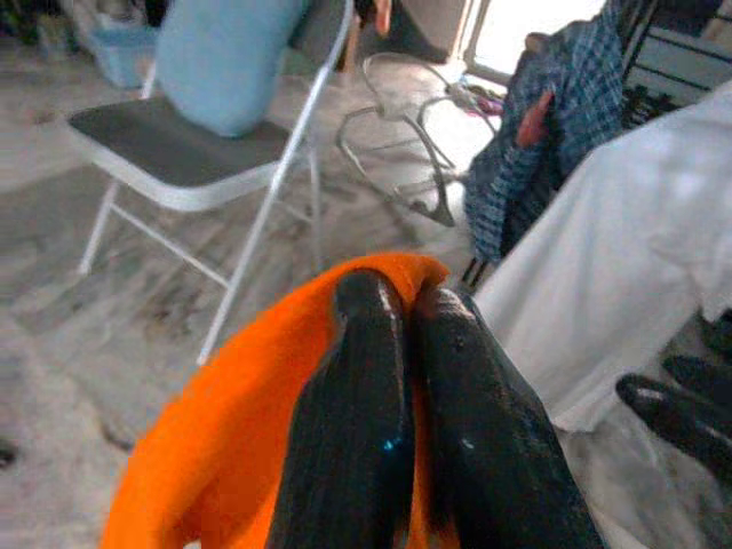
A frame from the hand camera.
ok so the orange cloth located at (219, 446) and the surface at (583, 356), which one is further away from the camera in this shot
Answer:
the surface at (583, 356)
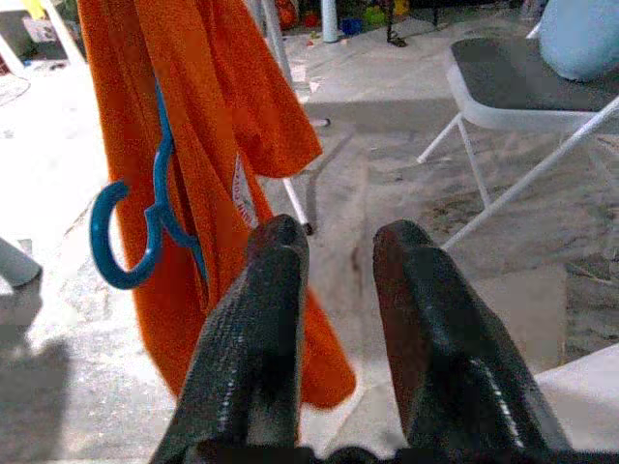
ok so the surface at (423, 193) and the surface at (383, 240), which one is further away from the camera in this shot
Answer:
the surface at (423, 193)
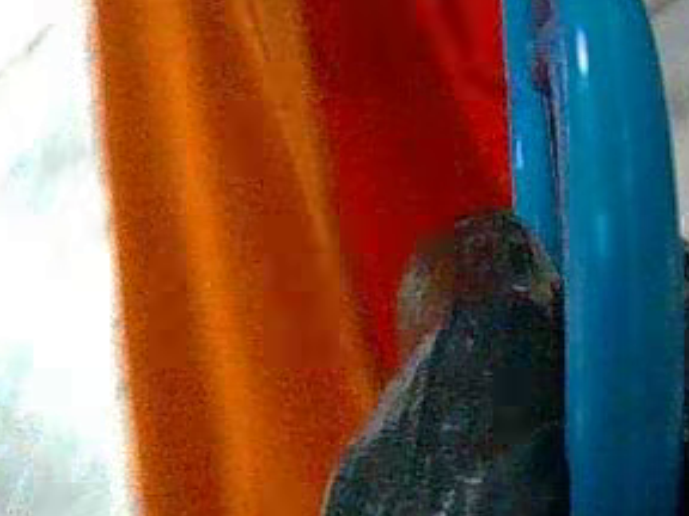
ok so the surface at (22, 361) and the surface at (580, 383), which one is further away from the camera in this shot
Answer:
the surface at (22, 361)
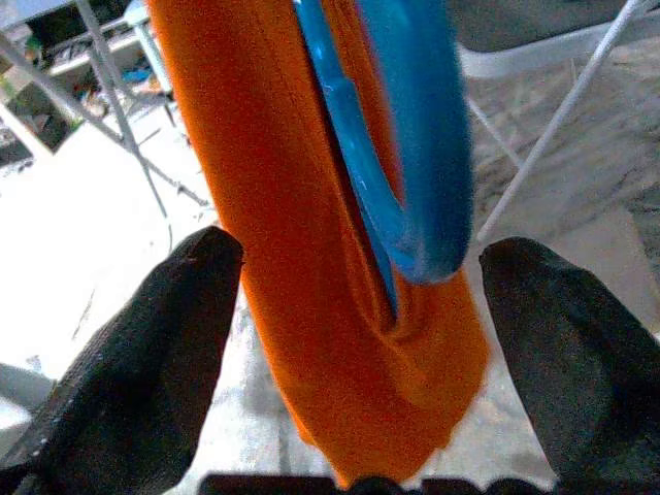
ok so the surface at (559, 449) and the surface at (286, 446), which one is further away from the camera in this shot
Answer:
the surface at (286, 446)
